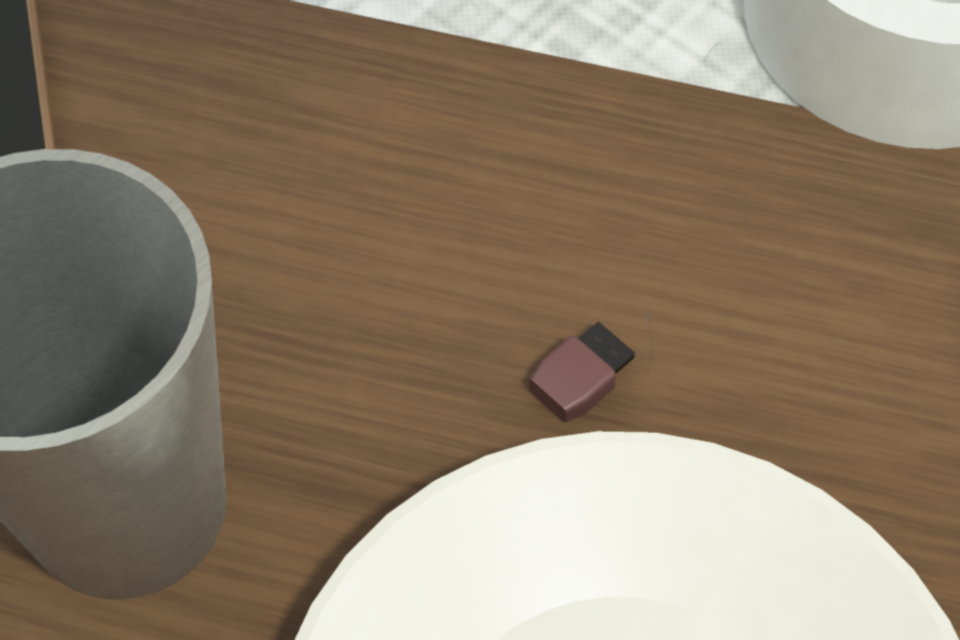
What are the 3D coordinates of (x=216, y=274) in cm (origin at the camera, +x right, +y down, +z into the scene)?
(-7.5, -1.3, 51.0)

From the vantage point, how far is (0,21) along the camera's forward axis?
0.547 meters

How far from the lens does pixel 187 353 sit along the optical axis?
14.66 inches

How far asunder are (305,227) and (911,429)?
179mm

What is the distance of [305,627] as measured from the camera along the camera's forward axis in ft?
1.414

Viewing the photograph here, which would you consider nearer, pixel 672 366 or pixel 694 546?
pixel 694 546

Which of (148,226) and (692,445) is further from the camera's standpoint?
(692,445)

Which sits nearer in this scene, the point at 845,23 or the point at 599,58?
the point at 845,23

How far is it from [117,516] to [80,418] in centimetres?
7.4

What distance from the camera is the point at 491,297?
1.657 feet

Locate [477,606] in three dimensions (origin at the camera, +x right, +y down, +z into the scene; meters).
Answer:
(-0.001, 0.072, 0.450)

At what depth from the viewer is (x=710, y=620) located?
45.1 centimetres

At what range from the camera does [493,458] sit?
0.453 meters

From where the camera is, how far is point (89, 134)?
1.756ft

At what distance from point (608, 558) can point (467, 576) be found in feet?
0.119

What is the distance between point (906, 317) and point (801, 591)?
95mm

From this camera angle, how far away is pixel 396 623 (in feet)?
1.448

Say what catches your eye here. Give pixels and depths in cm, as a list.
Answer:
- plug (579,372): 48.1 cm
